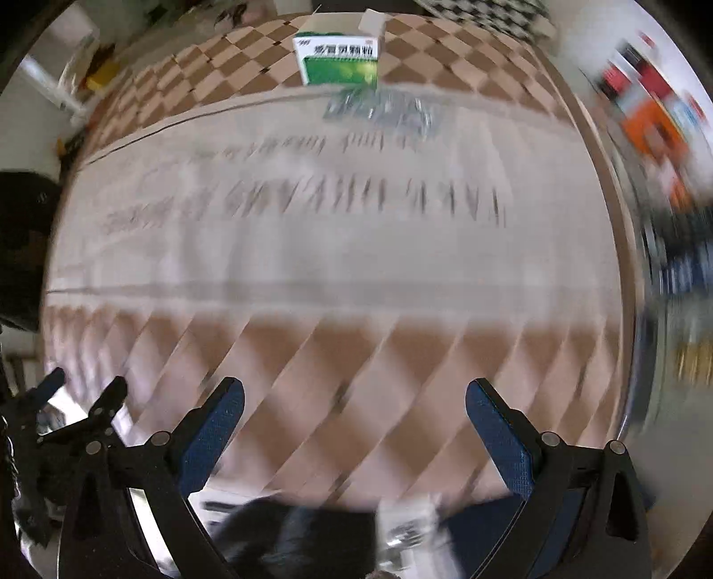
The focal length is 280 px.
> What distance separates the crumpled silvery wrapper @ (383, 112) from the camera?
Around 0.23 metres
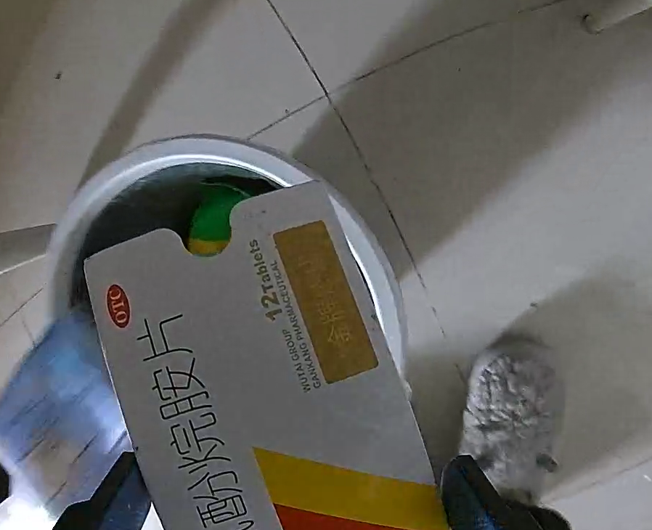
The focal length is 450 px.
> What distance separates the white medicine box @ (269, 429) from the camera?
Around 0.10 metres
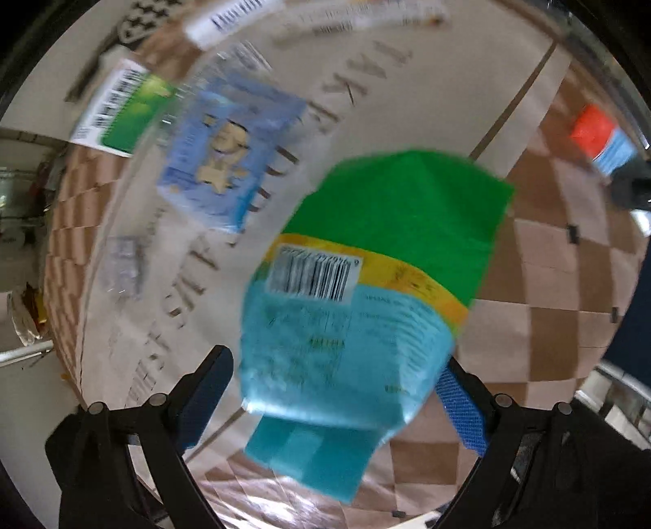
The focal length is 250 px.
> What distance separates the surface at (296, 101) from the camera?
Around 0.12 metres
